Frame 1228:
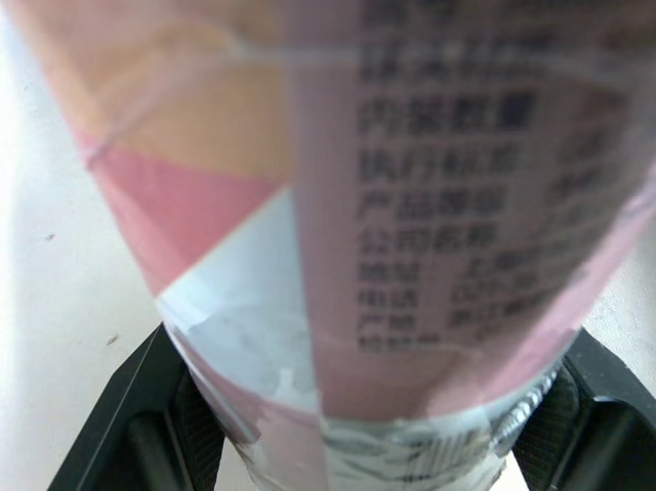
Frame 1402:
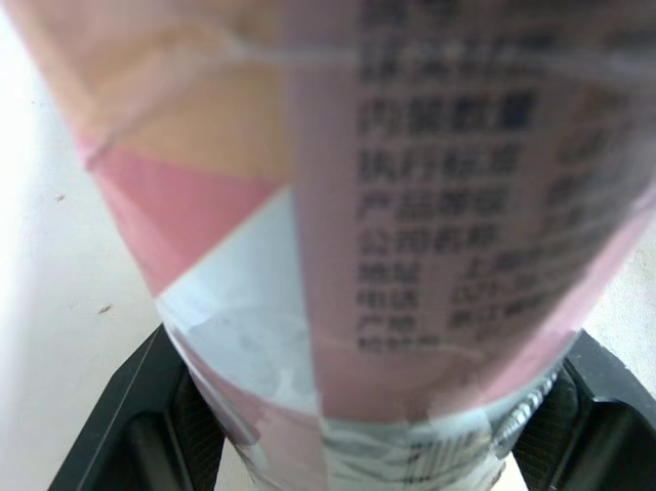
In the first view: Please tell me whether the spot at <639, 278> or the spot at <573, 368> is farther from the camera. The spot at <639, 278> is further.
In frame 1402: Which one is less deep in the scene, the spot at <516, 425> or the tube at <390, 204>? The nearer one is the tube at <390, 204>.
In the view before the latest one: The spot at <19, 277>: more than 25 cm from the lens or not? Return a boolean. false
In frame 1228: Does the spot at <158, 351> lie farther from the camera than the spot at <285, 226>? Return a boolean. true
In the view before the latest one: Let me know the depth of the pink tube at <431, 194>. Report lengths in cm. Approximately 4.3 cm.
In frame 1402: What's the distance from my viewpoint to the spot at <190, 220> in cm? Roughly 4.9 cm from the viewpoint.
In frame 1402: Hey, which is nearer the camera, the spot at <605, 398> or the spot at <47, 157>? the spot at <605, 398>
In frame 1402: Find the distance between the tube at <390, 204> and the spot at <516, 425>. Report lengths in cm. 4.7 cm or so.
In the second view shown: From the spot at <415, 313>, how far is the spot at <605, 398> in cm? Around 3.4 cm, point to point.
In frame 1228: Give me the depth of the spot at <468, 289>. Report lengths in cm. It's 4.9 cm away.
